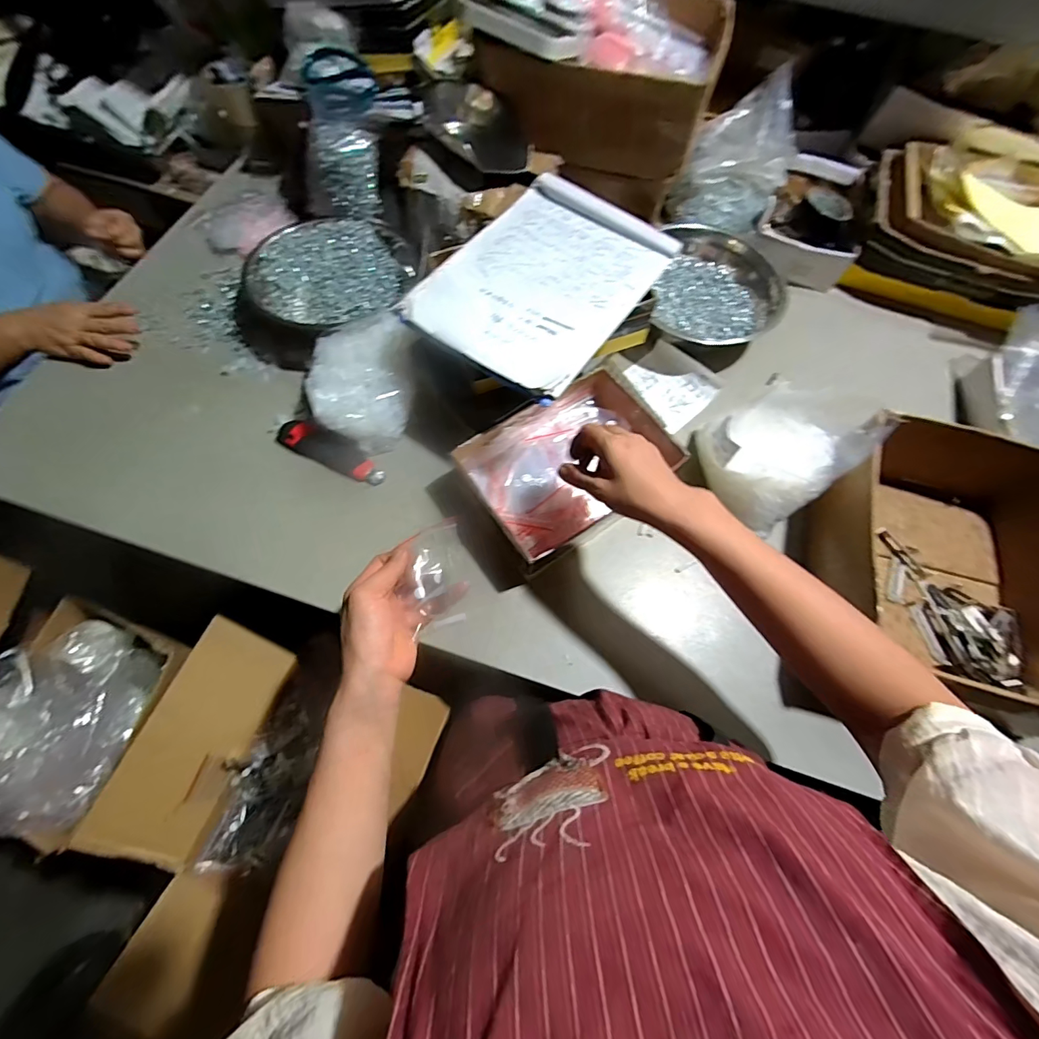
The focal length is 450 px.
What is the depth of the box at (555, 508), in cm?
57.7
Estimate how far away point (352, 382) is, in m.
0.579
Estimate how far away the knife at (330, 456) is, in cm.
61.5
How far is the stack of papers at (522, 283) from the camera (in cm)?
54.6
